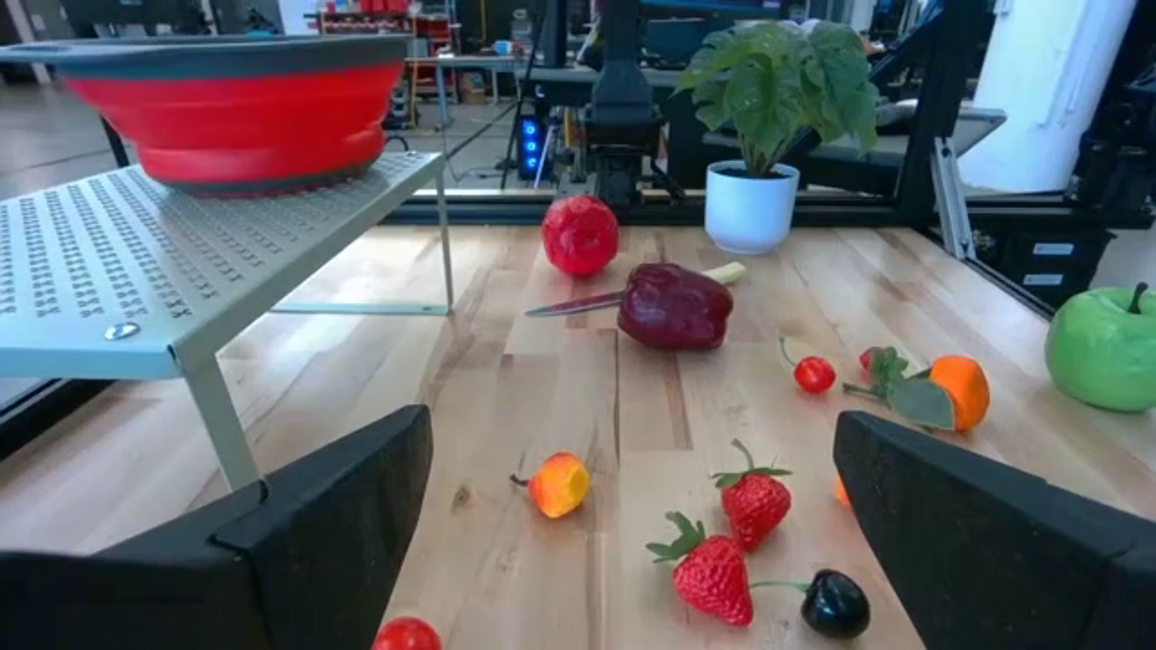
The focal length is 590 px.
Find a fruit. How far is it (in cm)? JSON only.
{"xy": [1102, 336], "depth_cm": 36.9}
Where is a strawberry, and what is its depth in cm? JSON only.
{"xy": [712, 587], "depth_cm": 23.6}
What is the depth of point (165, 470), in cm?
34.1
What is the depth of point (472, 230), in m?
0.695
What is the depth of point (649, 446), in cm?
35.3
